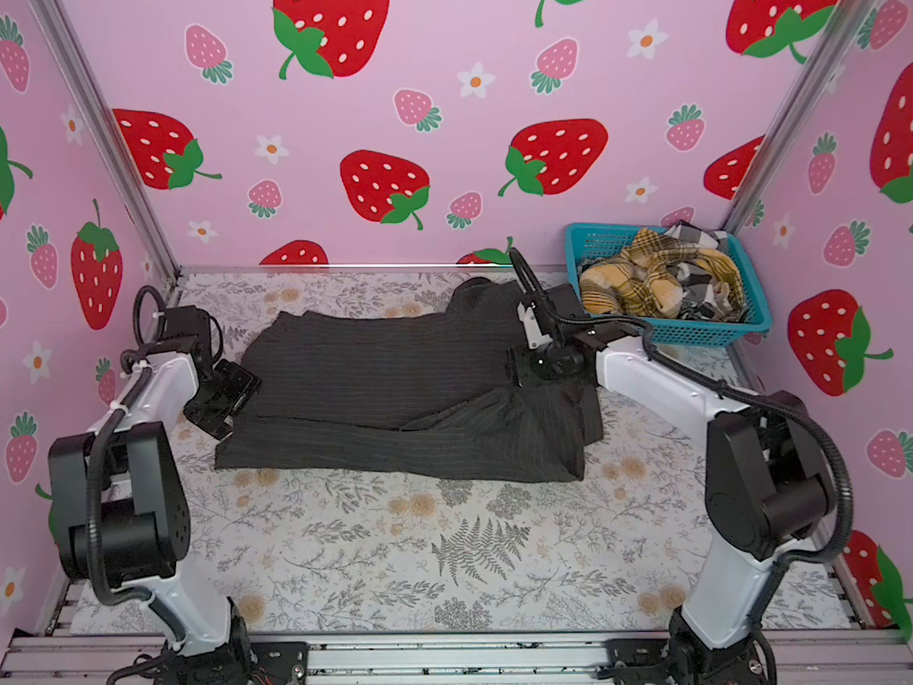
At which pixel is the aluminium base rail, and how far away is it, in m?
(30, 680), 0.761 m
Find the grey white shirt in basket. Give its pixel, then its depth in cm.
(703, 298), 100.5 cm
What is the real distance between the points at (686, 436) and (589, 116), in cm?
67.2
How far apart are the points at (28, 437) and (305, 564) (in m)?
0.442
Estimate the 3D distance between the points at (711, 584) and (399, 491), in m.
0.461
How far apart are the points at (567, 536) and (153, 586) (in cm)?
60.5
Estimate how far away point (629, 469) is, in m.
0.944
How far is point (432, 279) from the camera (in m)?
1.224
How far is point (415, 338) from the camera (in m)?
1.107
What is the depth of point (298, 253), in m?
1.250
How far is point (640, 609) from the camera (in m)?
0.810
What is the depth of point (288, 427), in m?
0.981
